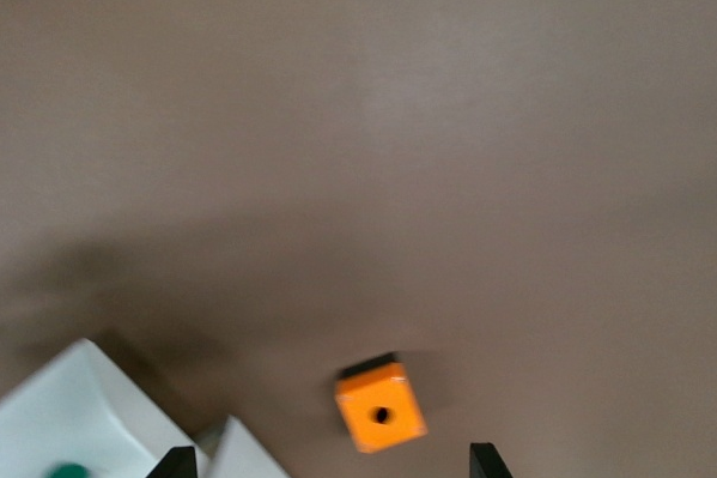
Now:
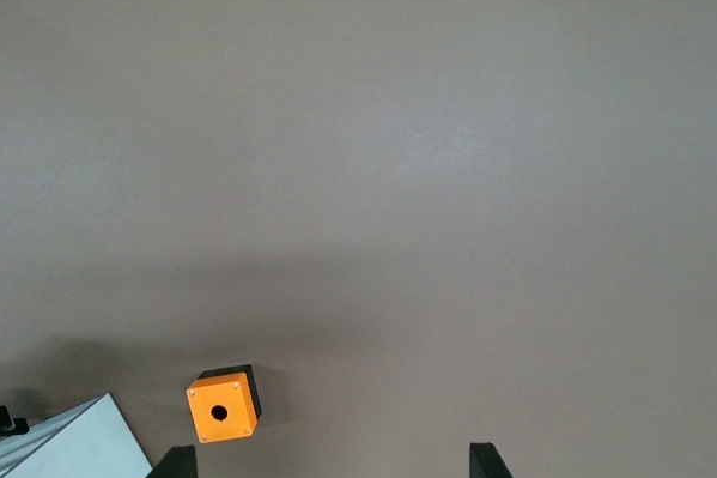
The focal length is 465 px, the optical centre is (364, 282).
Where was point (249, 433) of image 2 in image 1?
[424, 431]
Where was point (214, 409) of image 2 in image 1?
[375, 412]
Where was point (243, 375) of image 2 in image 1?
[397, 366]
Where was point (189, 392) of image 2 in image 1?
[340, 398]
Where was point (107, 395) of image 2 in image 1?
[234, 420]
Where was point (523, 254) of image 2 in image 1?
[709, 155]
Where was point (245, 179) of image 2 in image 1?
[360, 125]
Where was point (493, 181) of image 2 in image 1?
[669, 69]
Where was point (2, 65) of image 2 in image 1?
[23, 34]
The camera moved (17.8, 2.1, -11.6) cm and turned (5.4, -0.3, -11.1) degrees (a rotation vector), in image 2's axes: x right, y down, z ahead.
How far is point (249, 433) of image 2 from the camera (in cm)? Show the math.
In image 1: (424, 431)
Lens distortion: small
Corrected for the turn = (424, 431) rotated by (-5.4, 0.3, 11.1) degrees = (393, 490)
Shift in x = 393 - 249 = 144 px
Pixels from centre = 393 - 364 = 29 px
Depth = (focal length * move right - pixels from centre * move ahead) / shift = (465 * 17.8 - 29 * (-11.6)) / 144 = (8277 - (-336.4)) / 144 = 8613.4 / 144 = 59.8 cm
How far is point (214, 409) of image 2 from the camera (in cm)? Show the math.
In image 1: (375, 412)
Lens distortion: small
Corrected for the turn = (375, 412) rotated by (-5.4, 0.3, 11.1) degrees = (347, 460)
Shift in x = 347 - 214 = 133 px
Pixels from centre = 347 - 364 = -17 px
Depth = (focal length * move right - pixels from centre * move ahead) / shift = (465 * 17.8 - (-17) * (-11.6)) / 133 = (8277 - 197.2) / 133 = 8079.8 / 133 = 60.8 cm
